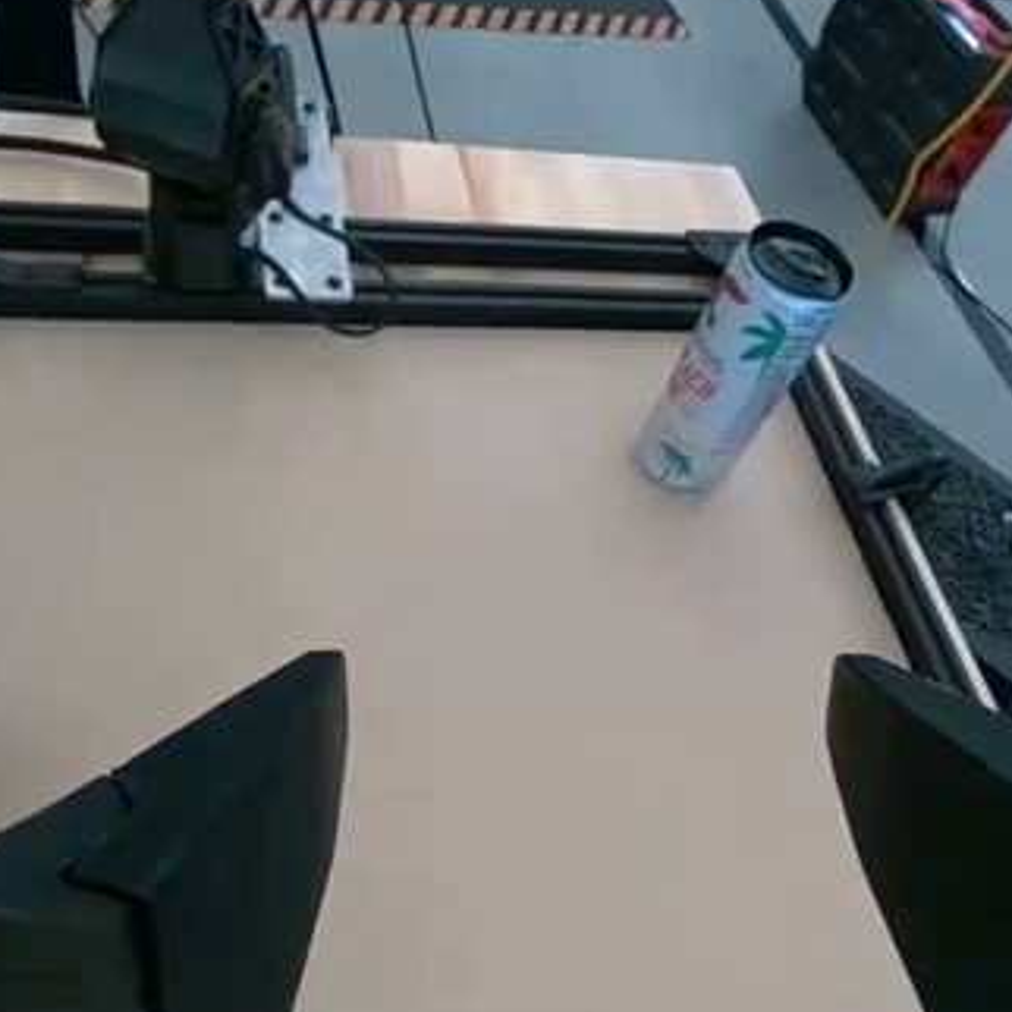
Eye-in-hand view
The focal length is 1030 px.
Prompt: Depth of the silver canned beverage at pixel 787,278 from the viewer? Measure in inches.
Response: Relative to the camera, the silver canned beverage at pixel 787,278 sits at a depth of 19 inches.

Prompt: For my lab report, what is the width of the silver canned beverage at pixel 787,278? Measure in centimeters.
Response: The real width of the silver canned beverage at pixel 787,278 is roughly 5 centimeters.

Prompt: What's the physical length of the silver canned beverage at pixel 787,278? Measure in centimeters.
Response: The longest visible dimension of the silver canned beverage at pixel 787,278 is 16 centimeters.

